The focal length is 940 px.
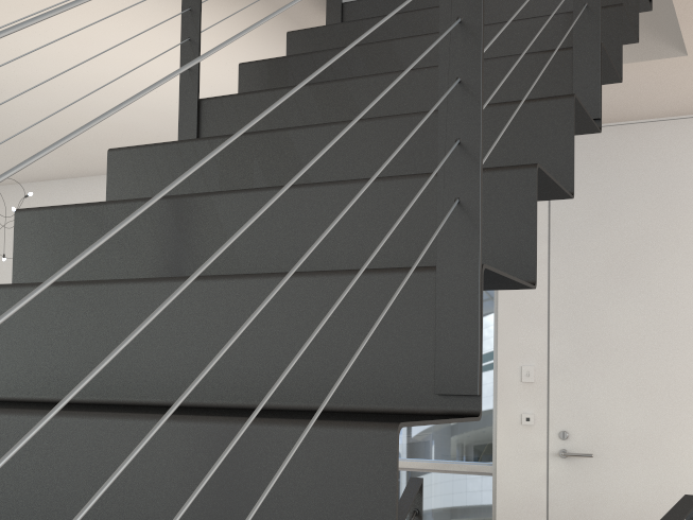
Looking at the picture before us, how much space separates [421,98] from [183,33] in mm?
605

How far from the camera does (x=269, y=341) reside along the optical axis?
1.12 m

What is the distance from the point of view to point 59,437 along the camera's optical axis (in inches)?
36.7

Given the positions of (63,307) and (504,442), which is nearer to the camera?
(63,307)

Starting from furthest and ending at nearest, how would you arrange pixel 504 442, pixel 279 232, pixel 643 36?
1. pixel 504 442
2. pixel 643 36
3. pixel 279 232

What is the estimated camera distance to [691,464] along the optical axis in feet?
12.7

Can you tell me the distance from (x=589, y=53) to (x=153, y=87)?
4.49 ft

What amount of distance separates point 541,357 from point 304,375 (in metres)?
3.23

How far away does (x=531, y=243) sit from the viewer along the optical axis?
1.26m

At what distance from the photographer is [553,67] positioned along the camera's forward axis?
1789 mm

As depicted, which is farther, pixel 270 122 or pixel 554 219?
pixel 554 219

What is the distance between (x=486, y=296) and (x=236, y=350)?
3346 mm

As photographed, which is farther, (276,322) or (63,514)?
(276,322)

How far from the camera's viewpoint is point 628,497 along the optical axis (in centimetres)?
394

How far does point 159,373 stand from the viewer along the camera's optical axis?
1185mm

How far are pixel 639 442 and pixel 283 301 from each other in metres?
3.21

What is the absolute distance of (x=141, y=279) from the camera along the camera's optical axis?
4.00 ft

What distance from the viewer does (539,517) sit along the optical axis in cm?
409

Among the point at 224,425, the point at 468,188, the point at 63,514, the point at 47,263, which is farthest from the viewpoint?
the point at 47,263

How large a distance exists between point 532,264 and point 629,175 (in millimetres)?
3056

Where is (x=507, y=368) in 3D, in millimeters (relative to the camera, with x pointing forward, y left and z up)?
(4238, -727, -492)

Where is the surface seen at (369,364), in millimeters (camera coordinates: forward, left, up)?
(1066, -27, -119)

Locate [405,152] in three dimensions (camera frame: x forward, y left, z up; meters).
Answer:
(1.62, -0.10, 0.18)
